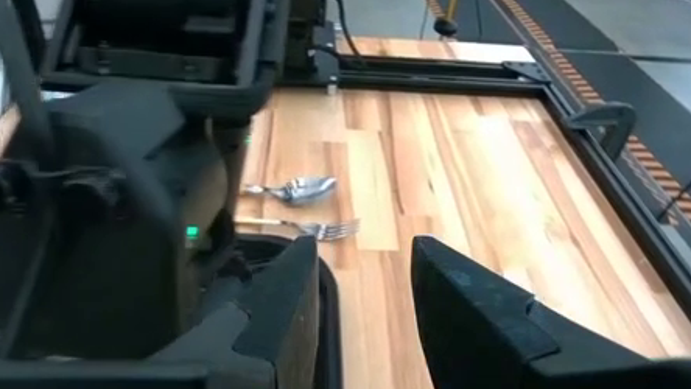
1. i need the depth for point 637,73
about 278.6 cm
2. Calculate the distance from point 271,220 to point 637,73.
about 291.2 cm
3. I'd like the distance from the camera to point 271,220.
about 50.7 cm
4. How much distance separates the camera from point 327,357?
about 38.1 cm
5. Need depth of point 503,41 from the camera.
about 294.6 cm
6. Point 632,86 — depth?
about 266.5 cm
